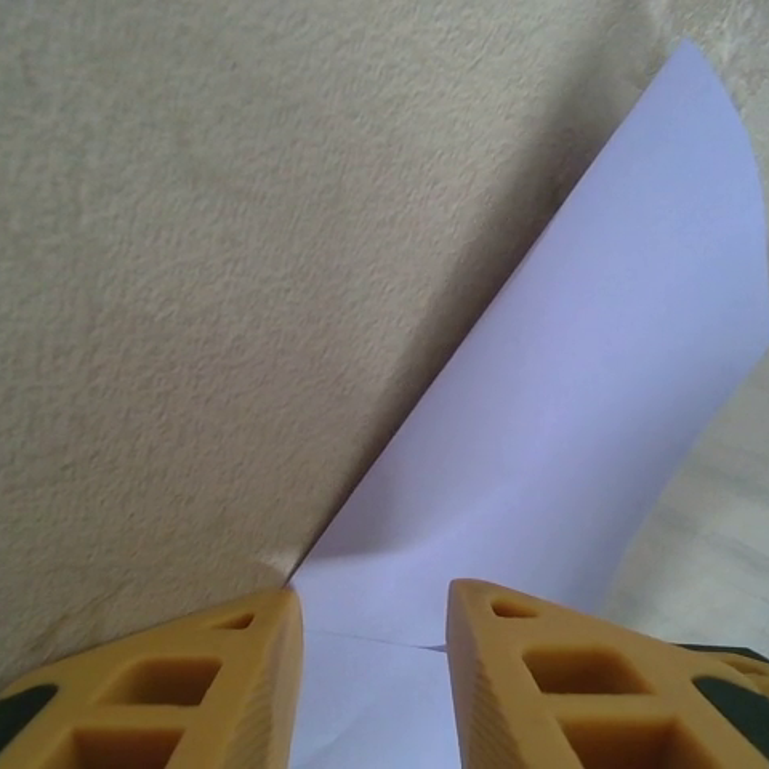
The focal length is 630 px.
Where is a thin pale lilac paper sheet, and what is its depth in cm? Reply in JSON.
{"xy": [521, 476], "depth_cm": 12.3}
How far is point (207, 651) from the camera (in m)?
0.07
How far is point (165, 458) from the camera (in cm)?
7.0
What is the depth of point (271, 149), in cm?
6.6
